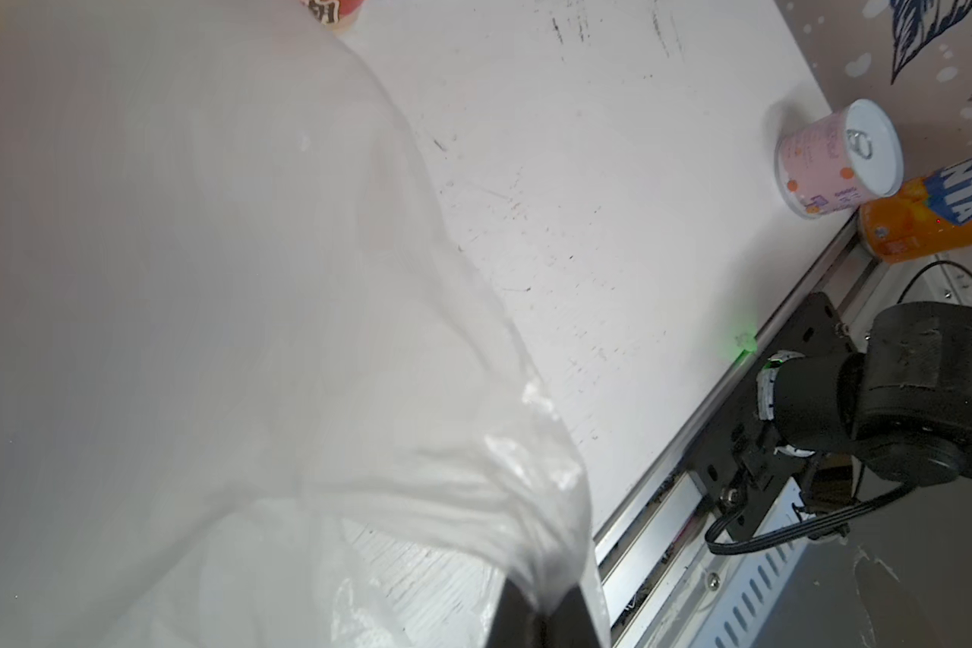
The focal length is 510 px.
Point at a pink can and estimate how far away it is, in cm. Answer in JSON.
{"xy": [837, 161], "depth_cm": 39.6}
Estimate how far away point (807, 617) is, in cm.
36.6
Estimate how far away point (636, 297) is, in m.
0.348
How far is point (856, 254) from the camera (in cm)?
47.7
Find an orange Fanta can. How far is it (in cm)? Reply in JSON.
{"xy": [947, 207], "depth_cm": 41.4}
